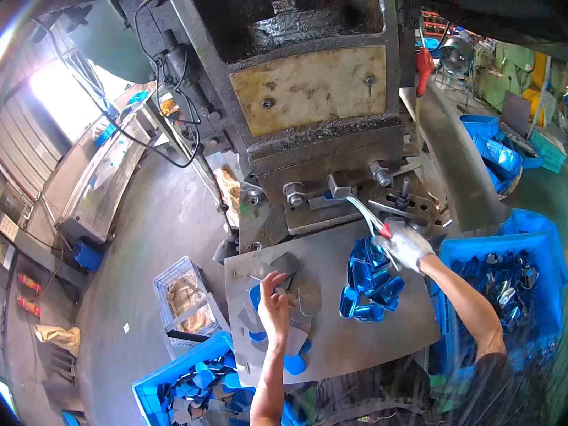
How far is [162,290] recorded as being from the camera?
1458 millimetres

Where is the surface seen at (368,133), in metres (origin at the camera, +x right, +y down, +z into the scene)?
(0.126, -0.120, 0.298)

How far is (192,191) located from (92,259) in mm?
1702

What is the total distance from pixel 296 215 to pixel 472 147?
1.49 m

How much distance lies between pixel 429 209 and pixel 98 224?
300.1cm

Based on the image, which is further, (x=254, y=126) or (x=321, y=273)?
(x=321, y=273)

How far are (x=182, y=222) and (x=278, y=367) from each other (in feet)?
6.21

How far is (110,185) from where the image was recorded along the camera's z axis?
87.91 inches

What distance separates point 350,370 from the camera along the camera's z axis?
34.6 centimetres

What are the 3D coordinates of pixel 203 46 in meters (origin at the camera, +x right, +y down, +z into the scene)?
(-0.092, -0.188, 0.182)

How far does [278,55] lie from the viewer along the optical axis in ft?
0.68

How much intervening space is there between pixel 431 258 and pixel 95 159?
145.83 inches

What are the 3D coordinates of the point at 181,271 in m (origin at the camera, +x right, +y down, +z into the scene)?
(-0.804, 0.451, 1.537)

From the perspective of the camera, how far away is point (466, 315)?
0.24m

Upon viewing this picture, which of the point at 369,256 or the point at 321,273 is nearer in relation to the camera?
the point at 369,256

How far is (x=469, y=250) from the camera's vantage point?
421 millimetres

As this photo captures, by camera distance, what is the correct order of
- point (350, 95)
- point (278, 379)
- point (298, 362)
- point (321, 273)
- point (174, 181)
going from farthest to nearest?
point (174, 181) > point (321, 273) > point (298, 362) > point (278, 379) > point (350, 95)

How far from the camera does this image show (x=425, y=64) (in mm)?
287

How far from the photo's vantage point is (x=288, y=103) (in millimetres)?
261

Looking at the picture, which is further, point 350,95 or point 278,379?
point 278,379

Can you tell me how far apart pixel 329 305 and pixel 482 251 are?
0.45m

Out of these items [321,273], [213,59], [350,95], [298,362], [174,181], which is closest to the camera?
[213,59]

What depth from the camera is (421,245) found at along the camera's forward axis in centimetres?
31.3
